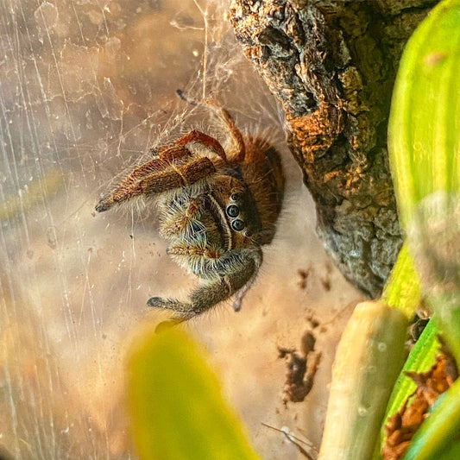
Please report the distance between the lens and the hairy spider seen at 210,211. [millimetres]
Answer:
65 millimetres
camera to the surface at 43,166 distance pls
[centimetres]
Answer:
7 centimetres
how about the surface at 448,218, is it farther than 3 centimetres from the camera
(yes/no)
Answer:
yes
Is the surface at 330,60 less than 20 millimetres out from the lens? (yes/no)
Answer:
no
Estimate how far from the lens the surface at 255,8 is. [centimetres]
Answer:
5 centimetres
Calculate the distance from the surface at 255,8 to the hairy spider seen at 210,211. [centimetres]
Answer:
2 centimetres
